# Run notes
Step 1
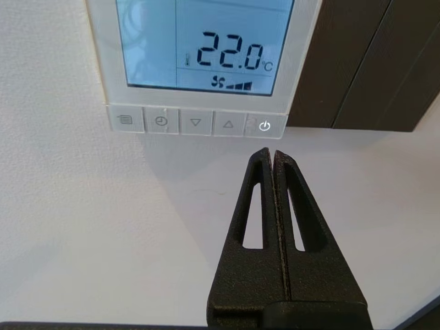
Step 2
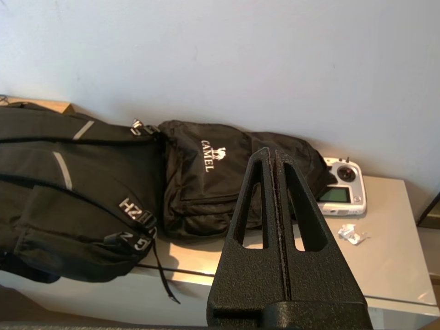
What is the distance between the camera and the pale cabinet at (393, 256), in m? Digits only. 0.618
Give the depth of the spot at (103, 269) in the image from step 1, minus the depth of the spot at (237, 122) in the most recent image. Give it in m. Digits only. -0.484
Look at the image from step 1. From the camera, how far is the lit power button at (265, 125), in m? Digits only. 0.149
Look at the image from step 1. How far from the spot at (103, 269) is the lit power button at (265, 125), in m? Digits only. 0.200
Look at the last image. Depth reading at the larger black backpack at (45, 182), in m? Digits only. 0.515
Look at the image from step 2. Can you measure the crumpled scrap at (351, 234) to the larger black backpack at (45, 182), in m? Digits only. 0.610
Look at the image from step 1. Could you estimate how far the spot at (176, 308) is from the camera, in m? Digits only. 0.329
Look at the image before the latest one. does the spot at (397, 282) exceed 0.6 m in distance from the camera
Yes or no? No
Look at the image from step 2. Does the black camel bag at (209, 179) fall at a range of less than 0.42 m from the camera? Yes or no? No
